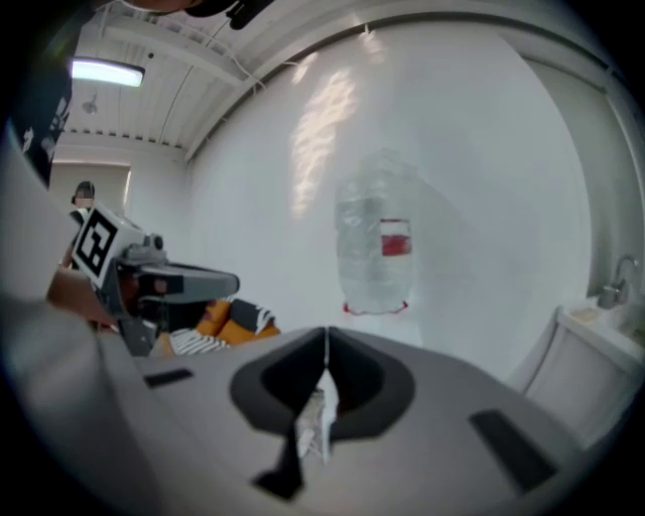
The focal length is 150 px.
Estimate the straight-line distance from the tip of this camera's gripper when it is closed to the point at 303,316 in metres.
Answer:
0.828

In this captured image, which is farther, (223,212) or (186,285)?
(223,212)

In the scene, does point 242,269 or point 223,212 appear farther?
point 223,212

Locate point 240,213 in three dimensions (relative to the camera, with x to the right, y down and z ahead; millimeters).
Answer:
(-714, -334, 1149)

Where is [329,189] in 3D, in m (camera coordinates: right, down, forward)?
(0.017, -0.320, 0.733)

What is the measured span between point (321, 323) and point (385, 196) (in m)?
0.708

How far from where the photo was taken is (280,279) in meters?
0.935

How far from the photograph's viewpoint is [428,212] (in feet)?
1.711

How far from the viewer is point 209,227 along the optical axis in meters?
1.521

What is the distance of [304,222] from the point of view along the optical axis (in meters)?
0.816

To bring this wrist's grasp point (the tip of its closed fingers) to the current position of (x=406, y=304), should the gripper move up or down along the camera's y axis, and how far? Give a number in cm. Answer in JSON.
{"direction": "down", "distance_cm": 12.7}

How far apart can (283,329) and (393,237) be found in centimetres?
92.8

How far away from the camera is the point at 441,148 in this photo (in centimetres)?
46.2

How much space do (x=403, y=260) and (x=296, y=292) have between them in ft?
2.140

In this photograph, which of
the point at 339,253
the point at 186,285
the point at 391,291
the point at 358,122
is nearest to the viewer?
the point at 186,285

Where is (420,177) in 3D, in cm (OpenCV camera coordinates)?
(38.9, -30.8, 52.3)

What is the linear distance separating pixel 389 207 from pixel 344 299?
1.638ft

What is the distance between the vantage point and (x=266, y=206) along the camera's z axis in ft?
3.190

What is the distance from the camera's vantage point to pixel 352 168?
26.23 inches

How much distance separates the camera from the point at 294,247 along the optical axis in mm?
861

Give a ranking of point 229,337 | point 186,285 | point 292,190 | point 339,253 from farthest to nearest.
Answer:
point 229,337, point 292,190, point 339,253, point 186,285

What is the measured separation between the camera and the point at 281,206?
901 mm

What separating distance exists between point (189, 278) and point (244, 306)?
3.909ft

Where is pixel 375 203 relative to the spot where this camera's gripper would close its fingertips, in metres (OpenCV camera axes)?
(0.142, -0.189, 0.282)

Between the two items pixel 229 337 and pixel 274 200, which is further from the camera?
pixel 229 337

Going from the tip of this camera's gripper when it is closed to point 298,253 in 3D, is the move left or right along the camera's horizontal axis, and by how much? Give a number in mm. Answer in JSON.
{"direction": "left", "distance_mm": 146}

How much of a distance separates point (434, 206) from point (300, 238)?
66.5 centimetres
